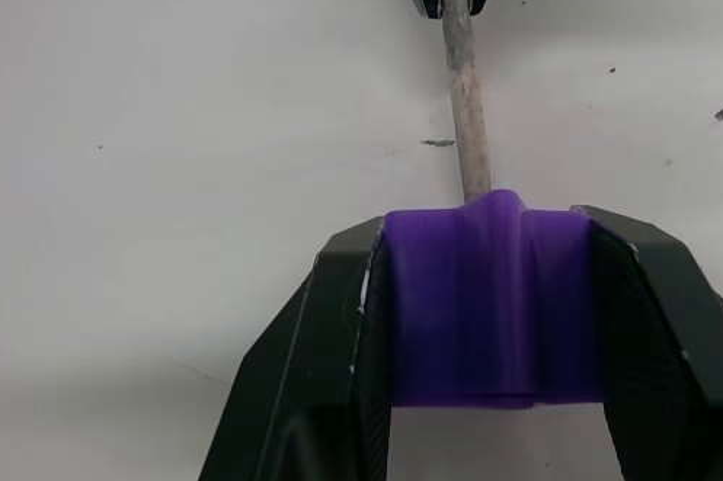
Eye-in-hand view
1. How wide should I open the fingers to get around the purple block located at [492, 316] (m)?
approximately 0.028 metres
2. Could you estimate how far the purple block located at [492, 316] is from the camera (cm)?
approximately 7.9 centimetres
